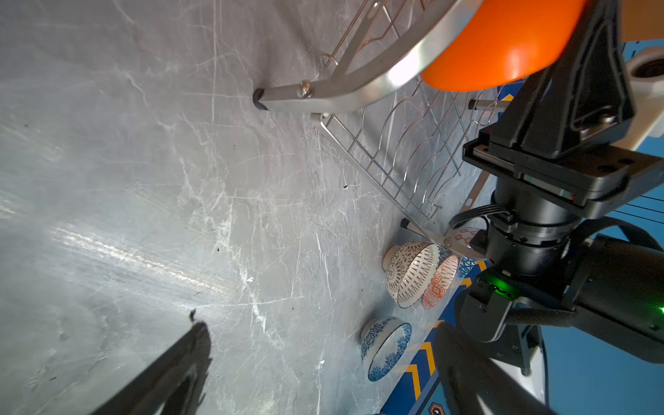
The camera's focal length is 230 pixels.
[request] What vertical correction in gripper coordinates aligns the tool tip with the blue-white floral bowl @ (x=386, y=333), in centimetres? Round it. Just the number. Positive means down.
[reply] 28
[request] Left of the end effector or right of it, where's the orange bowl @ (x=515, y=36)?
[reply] right
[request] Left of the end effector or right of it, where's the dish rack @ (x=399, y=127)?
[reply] right
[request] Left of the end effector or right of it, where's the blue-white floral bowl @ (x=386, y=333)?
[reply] right
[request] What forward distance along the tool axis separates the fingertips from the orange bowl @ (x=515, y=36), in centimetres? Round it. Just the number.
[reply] 10
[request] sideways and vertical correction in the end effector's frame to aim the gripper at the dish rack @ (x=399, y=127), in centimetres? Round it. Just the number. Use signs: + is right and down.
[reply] [11, -3]
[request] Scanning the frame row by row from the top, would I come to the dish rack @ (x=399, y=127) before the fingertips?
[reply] yes
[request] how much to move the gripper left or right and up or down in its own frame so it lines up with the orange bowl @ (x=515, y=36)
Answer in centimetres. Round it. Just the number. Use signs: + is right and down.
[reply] [11, -11]
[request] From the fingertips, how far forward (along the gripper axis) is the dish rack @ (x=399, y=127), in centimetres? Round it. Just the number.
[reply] 27
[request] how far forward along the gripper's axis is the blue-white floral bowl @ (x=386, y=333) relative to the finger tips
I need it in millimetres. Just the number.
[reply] 206
